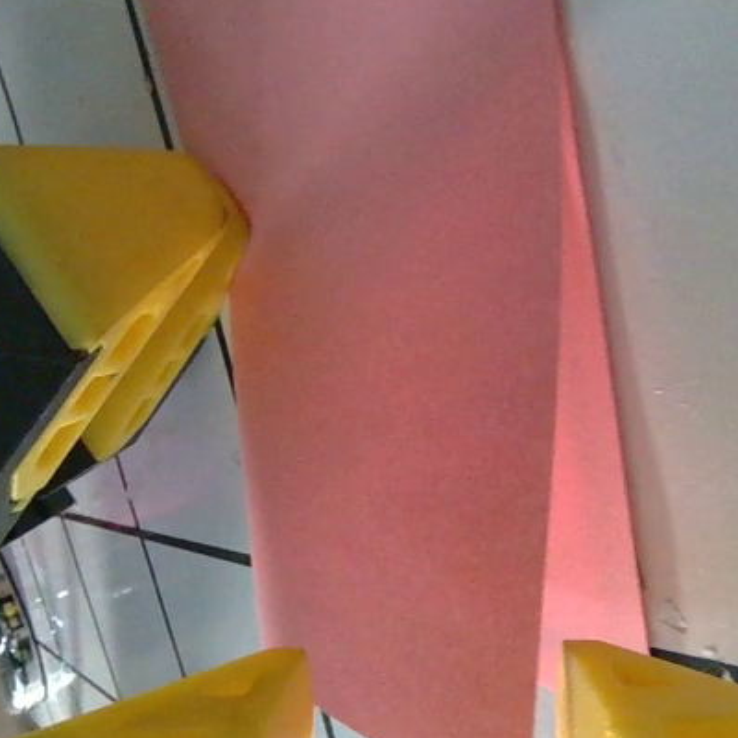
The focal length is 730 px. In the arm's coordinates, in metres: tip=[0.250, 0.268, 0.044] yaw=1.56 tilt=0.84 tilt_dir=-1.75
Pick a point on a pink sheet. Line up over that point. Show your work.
Pink sheet: pixel (375, 102)
Where the gripper would land: (581, 586)
Error right in the image ~ -0.043 m
Error up in the image ~ 0.072 m
Image right, in the arm's axes = (cos(yaw), sin(yaw)) = (cos(1.56), sin(1.56)) = (0.011, 1.000)
Image up, in the arm's axes = (-sin(yaw), cos(yaw)) = (-1.000, 0.011)
Move = error right * image right + error up * image up = -0.043 * (0.011, 1.000) + 0.072 * (-1.000, 0.011) = (-0.072, -0.042) m
Goal = tip + move = (0.250, 0.268) + (-0.072, -0.042) = (0.178, 0.226) m
Distance to move = sqrt((-0.072)**2 + (-0.042)**2) = 0.083 m
Lined up to begin with (within 0.02 m)? 0.083 >= 0.02, so no
